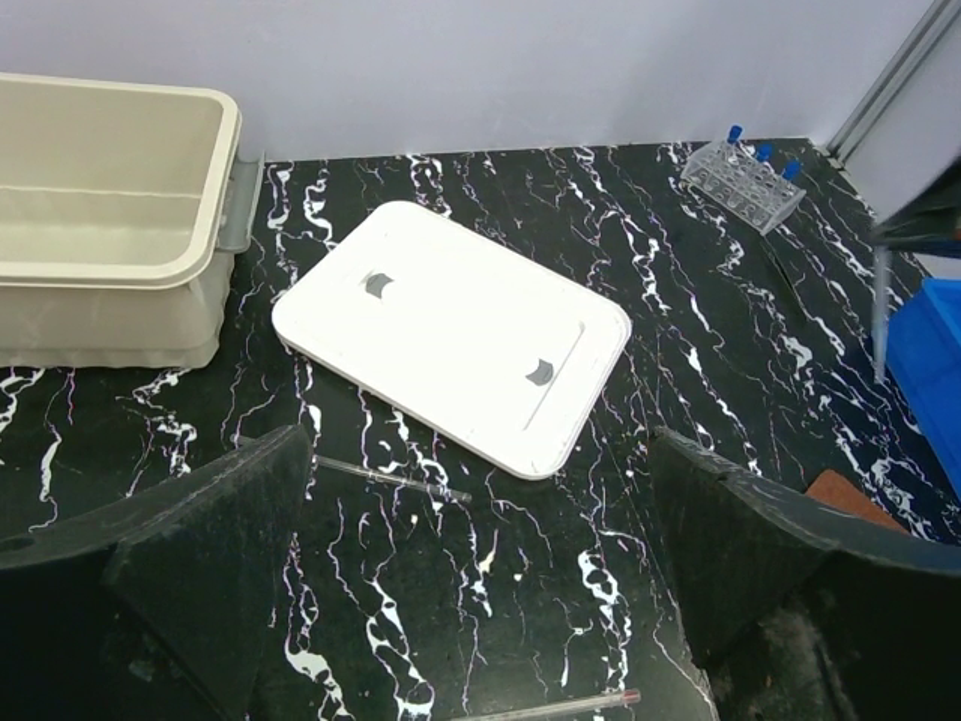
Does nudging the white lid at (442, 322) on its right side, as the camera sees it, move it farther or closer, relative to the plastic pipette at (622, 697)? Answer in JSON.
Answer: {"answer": "farther"}
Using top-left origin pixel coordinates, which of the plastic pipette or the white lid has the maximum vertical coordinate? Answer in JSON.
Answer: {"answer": "the plastic pipette"}
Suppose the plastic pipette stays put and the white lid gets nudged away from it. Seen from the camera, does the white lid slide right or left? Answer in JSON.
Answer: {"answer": "left"}
